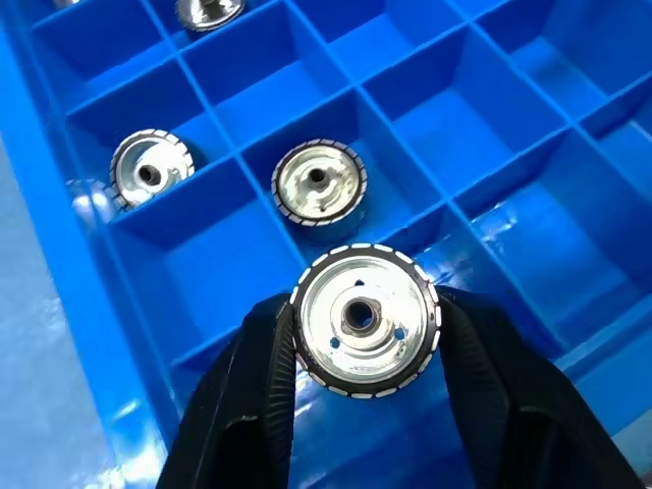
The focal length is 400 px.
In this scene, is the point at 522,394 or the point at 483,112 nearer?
the point at 522,394

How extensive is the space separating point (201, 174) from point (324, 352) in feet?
0.26

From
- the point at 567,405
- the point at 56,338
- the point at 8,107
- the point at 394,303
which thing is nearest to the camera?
the point at 567,405

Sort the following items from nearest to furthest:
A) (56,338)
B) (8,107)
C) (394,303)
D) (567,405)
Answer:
(567,405) → (394,303) → (8,107) → (56,338)

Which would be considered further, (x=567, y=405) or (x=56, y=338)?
(x=56, y=338)

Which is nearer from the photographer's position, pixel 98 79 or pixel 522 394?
pixel 522 394

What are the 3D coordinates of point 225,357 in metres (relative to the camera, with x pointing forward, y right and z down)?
(0.079, -0.020, 0.021)

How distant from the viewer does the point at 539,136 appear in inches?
5.76

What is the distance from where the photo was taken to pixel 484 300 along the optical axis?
0.09m

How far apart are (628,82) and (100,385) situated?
0.701ft

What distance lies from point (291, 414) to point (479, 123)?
141 mm

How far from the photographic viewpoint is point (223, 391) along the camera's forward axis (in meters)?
0.07

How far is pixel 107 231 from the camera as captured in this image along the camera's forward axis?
129 millimetres

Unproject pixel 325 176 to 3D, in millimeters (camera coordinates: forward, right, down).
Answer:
(145, 0, -26)

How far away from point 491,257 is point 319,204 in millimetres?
60

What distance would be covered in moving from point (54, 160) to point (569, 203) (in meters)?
0.18

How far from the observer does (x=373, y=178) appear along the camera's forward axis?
0.543 feet

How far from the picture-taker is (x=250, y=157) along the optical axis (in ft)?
0.48

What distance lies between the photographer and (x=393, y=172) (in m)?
0.16

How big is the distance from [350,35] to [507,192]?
0.358 feet

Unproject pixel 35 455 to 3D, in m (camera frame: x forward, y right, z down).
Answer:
(0.153, -0.112, 0.080)

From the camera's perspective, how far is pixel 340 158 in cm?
14.7

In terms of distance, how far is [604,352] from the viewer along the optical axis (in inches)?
3.71
